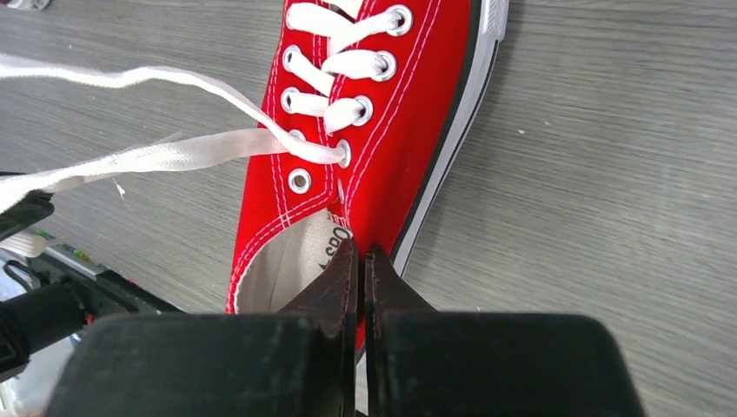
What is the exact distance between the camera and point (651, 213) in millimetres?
167

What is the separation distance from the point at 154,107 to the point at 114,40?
6.2cm

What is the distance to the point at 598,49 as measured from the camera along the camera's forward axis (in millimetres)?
159

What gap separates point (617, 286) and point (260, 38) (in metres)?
0.243

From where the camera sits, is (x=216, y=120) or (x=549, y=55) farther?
(x=216, y=120)

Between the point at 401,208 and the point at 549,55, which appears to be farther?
the point at 549,55

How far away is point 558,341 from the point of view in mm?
33

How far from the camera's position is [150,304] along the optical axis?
374mm

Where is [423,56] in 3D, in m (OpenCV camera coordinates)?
(0.017, -0.051, 0.123)

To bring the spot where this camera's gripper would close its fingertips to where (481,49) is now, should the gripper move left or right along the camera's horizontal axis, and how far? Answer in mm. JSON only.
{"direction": "right", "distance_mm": 45}

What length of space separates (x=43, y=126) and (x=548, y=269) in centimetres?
47.2

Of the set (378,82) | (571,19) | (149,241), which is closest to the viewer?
(378,82)

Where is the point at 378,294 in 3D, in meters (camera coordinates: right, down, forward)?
(0.002, 0.021, 0.091)

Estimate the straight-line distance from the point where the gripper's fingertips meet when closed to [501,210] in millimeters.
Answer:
87

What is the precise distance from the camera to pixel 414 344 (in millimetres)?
32

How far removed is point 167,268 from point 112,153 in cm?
11.5

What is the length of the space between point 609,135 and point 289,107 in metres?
0.139

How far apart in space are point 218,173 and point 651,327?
11.14 inches

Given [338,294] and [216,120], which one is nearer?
[338,294]

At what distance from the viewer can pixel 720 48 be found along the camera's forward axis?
0.467ft

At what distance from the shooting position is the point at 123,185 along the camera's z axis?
341 mm

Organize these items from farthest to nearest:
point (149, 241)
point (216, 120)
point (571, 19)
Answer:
point (149, 241) → point (216, 120) → point (571, 19)

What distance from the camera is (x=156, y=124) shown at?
29.9cm

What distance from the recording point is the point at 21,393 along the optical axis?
0.507 meters

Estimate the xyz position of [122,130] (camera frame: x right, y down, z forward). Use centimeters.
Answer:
(-21.3, -6.8, 32.0)

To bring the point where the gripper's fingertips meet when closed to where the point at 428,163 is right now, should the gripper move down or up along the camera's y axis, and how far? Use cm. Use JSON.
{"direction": "up", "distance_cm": 3.4}

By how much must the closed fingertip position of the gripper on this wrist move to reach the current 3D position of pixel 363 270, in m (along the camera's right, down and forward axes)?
(0.001, 0.002, -0.033)
